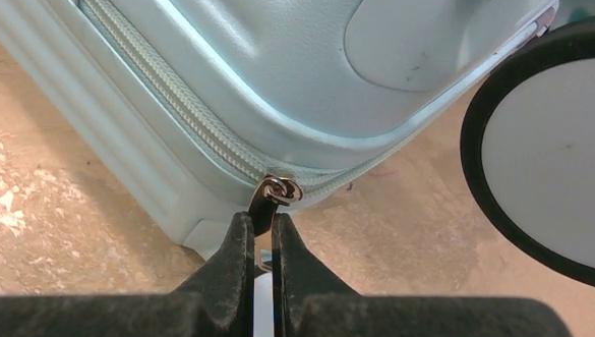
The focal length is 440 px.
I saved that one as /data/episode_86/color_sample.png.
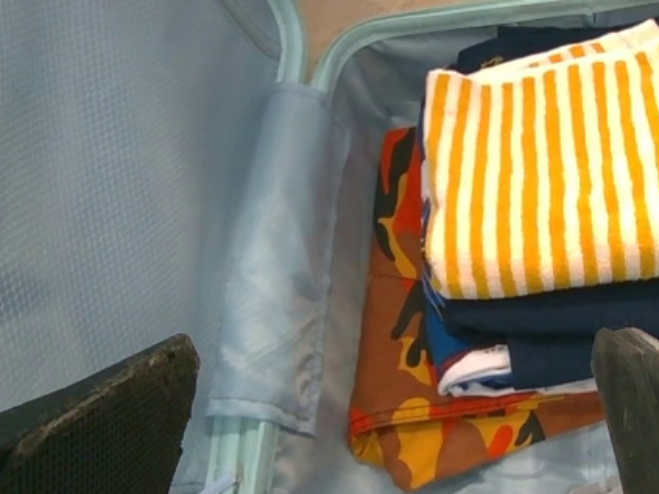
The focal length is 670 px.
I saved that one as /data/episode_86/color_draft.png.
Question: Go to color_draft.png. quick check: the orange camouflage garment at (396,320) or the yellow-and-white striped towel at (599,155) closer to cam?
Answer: Closer: the yellow-and-white striped towel

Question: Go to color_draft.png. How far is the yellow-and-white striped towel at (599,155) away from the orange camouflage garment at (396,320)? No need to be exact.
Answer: About 19 cm apart.

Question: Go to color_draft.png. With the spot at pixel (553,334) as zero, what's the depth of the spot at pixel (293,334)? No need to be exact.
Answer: Approximately 7 cm.

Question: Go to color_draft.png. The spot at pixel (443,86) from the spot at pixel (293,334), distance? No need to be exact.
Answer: The distance is about 19 cm.

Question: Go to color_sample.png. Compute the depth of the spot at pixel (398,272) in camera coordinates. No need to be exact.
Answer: Maybe 29 cm.

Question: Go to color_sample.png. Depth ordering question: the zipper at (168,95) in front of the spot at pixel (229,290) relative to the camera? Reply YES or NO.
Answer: NO.

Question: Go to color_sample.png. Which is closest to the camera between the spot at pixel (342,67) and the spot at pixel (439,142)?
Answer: The spot at pixel (342,67), I think.

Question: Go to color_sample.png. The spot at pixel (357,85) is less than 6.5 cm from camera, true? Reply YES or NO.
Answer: NO.

